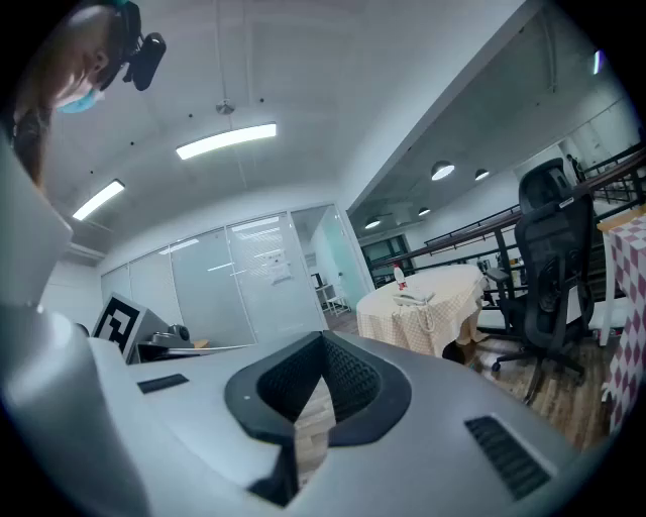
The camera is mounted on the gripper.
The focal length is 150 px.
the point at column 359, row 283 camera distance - 274.2 centimetres
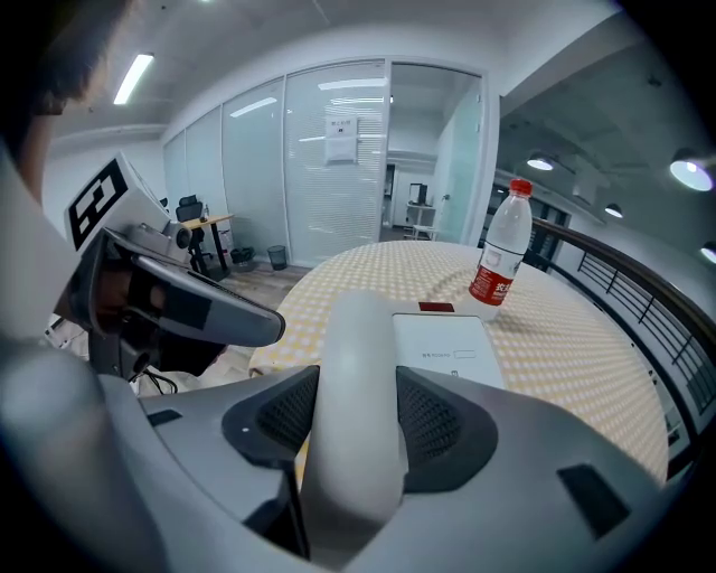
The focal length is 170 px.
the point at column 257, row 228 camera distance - 204.0 centimetres
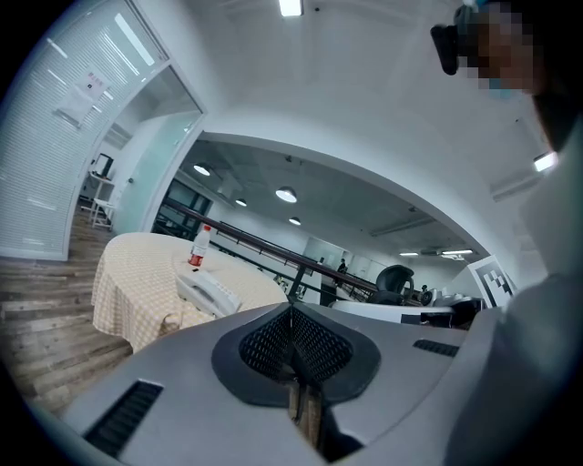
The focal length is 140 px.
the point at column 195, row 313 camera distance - 31.0 centimetres
